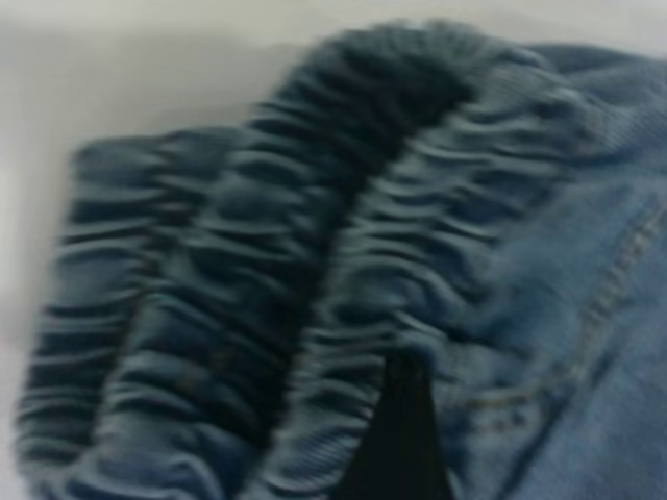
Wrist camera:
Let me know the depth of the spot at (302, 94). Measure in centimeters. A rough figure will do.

Around 14 centimeters.

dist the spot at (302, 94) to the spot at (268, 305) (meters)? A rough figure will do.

About 0.05 meters apart.

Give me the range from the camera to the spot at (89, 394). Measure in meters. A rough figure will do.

0.13 meters from the camera.

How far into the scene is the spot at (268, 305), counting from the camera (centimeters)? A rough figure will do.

13 centimeters.

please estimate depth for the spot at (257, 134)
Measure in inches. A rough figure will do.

Close to 5 inches.

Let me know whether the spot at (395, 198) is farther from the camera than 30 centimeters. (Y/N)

N

